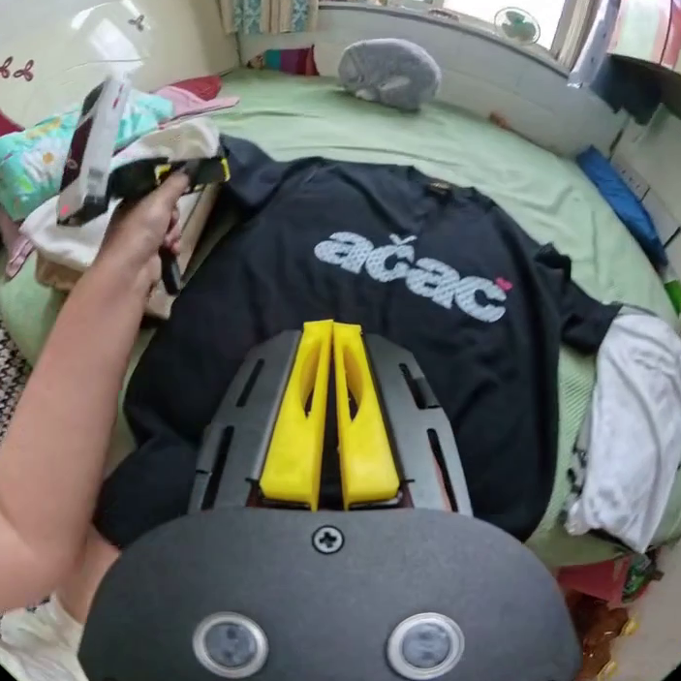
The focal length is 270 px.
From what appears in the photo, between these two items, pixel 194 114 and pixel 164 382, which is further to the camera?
pixel 194 114

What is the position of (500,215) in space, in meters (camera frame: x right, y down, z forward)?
(0.305, -0.235, 0.427)

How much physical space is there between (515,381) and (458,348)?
3.22 inches

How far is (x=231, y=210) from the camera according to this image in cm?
37.2

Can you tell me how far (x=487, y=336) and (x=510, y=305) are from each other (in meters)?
0.070

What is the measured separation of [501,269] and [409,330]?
19.9 cm

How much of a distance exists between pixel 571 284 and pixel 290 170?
0.543 meters

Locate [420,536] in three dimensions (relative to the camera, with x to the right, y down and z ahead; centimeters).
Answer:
(1.6, 4.0, 4.5)

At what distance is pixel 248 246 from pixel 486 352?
341 mm

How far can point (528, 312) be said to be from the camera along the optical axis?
0.318m

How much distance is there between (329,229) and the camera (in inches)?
14.90

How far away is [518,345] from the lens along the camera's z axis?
29.8 centimetres

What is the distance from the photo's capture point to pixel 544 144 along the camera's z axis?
0.863 m

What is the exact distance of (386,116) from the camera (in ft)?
2.284

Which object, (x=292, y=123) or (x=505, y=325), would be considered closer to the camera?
(x=505, y=325)

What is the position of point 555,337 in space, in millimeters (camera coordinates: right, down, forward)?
(278, -2, 283)

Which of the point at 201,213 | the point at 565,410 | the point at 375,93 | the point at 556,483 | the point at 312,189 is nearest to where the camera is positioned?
the point at 556,483

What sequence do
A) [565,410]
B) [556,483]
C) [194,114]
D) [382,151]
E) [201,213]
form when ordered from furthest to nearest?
1. [194,114]
2. [382,151]
3. [201,213]
4. [565,410]
5. [556,483]

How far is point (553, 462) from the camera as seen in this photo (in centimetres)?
22.9

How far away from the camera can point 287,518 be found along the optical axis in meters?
0.048

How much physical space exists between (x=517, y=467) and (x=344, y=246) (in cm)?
35.1

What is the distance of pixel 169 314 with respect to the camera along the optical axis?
0.298 metres

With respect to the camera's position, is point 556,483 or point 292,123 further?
point 292,123
